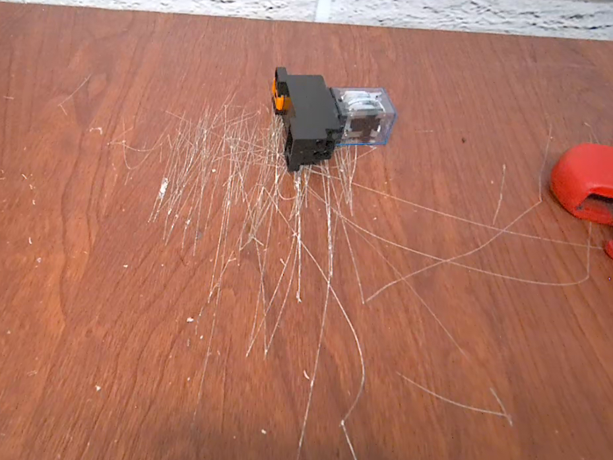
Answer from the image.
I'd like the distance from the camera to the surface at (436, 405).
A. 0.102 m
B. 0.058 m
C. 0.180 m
C
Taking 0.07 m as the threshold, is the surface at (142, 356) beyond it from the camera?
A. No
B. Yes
B
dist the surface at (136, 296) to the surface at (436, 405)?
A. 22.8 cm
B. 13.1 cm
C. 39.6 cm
B
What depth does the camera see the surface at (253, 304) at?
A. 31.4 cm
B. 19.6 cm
B
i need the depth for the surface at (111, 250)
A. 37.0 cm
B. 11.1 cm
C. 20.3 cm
C
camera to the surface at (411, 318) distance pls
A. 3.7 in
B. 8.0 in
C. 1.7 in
B
